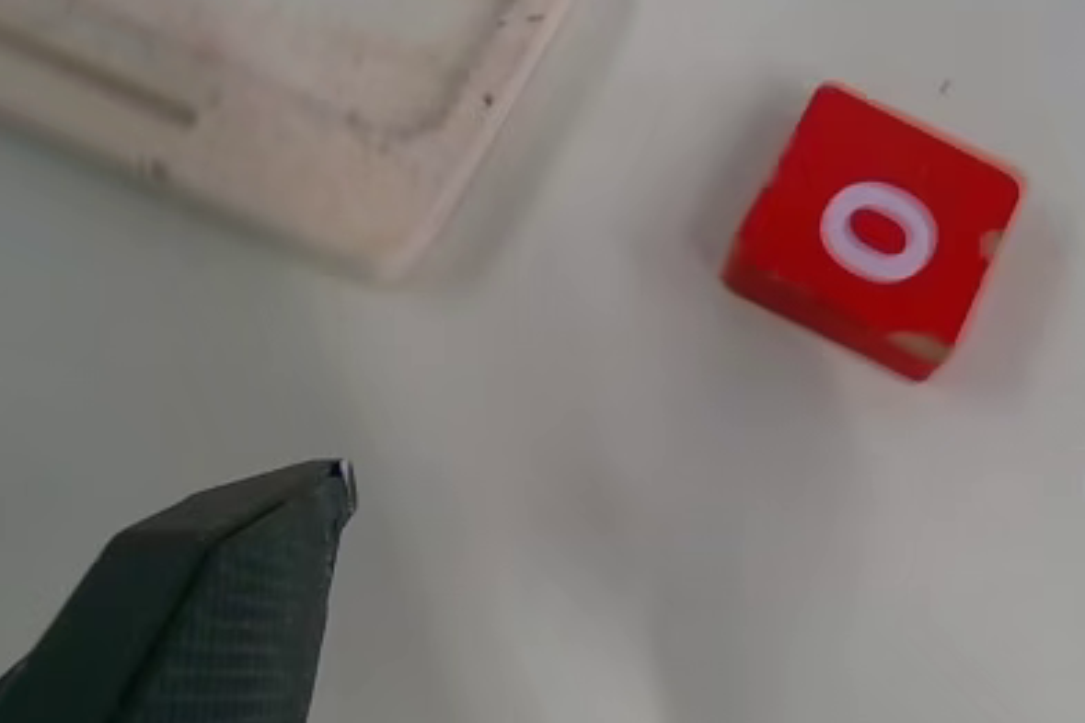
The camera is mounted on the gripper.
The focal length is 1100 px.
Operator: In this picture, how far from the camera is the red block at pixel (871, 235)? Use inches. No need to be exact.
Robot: 6
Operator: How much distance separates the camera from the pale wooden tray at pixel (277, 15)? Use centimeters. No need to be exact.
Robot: 15
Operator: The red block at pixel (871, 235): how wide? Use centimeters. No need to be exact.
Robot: 3
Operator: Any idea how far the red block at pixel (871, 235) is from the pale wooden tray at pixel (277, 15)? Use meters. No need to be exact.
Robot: 0.09
